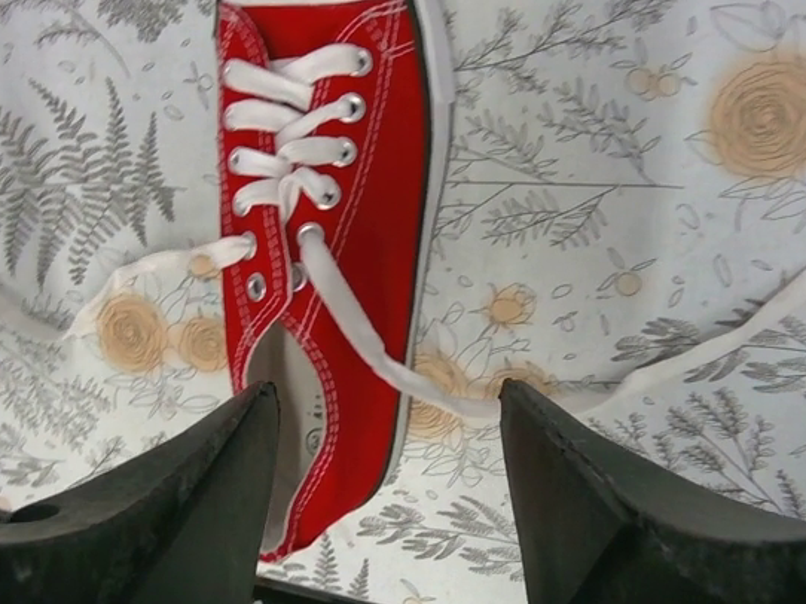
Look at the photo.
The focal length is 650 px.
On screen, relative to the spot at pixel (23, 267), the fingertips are lower.
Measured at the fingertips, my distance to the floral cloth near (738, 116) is 7.1 in.
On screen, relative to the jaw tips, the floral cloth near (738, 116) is higher.
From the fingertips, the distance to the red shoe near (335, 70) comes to 5.0 in.
